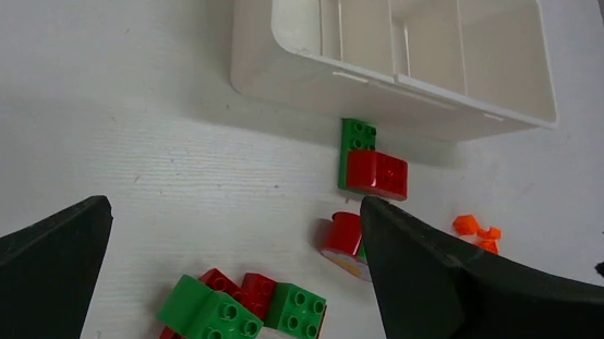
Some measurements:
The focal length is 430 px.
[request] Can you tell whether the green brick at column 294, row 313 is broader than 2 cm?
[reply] yes
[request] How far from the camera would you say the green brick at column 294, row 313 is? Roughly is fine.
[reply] I'd say 28 cm.
